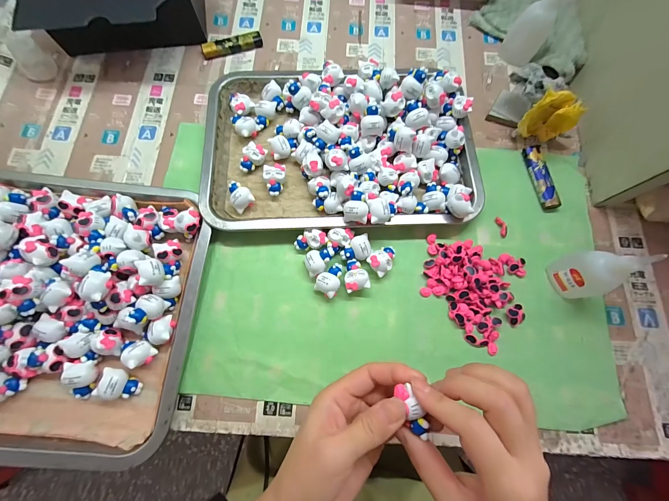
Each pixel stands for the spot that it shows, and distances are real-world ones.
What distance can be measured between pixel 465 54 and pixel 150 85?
43.0 cm

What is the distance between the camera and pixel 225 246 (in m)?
0.318

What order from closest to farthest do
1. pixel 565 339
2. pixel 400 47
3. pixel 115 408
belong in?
1. pixel 115 408
2. pixel 565 339
3. pixel 400 47

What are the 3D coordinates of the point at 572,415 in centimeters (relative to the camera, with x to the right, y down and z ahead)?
(23.0, 16.0, 27.9)

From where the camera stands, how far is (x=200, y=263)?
11.64 inches

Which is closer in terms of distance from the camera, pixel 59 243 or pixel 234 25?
pixel 59 243

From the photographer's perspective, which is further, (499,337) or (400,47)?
(400,47)

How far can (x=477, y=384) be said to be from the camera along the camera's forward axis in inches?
6.72

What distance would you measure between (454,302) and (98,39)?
0.535 meters

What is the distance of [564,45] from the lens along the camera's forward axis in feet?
1.220

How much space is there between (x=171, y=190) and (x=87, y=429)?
0.240 metres

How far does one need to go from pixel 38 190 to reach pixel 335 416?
0.374m

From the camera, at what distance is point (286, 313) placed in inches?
11.66

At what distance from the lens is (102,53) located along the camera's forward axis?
38.8cm

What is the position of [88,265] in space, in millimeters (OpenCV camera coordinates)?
(-224, 14, 263)

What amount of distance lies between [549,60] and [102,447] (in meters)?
0.651

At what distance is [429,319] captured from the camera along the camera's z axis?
29.6 cm

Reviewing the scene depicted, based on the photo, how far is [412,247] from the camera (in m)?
0.321

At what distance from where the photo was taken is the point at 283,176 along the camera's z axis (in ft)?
1.055

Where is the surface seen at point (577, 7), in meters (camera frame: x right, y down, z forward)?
(0.323, -0.323, 0.385)

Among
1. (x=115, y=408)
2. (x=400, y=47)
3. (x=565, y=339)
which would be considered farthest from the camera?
(x=400, y=47)

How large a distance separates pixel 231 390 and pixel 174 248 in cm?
15.4

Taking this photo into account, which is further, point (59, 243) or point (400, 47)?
point (400, 47)
